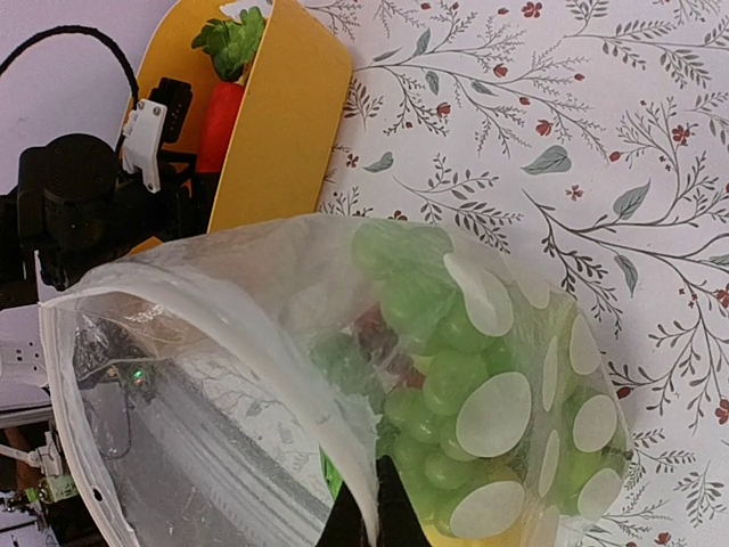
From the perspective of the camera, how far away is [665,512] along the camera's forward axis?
17.8 cm

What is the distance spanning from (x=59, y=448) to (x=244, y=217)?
1.39m

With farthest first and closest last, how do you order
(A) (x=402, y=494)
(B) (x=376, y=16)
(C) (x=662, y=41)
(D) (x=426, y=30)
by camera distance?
(B) (x=376, y=16)
(D) (x=426, y=30)
(C) (x=662, y=41)
(A) (x=402, y=494)

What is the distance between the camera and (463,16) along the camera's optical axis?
25.9 centimetres

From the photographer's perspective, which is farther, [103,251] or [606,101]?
[103,251]

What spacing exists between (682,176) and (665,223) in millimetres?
34

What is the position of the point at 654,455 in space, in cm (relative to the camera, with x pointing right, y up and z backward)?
(19.1, -12.2, -18.8)

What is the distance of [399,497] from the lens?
76mm

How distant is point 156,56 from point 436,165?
0.31 metres

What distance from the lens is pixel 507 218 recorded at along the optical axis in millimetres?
249

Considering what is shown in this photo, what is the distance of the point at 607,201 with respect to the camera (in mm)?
212

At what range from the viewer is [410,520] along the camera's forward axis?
68mm

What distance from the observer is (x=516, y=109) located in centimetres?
24.2

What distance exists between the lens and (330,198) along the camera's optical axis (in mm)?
327

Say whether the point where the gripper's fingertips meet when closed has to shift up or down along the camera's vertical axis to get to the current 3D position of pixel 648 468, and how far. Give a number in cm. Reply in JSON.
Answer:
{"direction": "down", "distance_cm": 8.0}

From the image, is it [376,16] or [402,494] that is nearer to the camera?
[402,494]

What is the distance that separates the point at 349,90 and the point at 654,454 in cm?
37.1

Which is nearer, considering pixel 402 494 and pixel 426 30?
pixel 402 494

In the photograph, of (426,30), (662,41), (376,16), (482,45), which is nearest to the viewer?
(662,41)

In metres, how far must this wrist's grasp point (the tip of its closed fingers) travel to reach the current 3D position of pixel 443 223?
0.21

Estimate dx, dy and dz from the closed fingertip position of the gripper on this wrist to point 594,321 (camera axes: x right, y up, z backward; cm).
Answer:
(14.3, 2.0, -12.3)

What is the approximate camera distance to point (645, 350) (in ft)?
0.65

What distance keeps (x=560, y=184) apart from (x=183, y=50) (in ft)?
1.25

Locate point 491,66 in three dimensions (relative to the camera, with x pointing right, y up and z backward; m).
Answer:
(0.093, 0.151, -0.250)

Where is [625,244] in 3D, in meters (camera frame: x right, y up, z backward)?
(0.163, 0.017, -0.206)

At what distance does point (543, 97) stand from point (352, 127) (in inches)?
6.24

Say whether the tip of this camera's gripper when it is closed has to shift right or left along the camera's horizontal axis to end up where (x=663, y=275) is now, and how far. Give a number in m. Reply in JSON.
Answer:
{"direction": "right", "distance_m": 0.183}
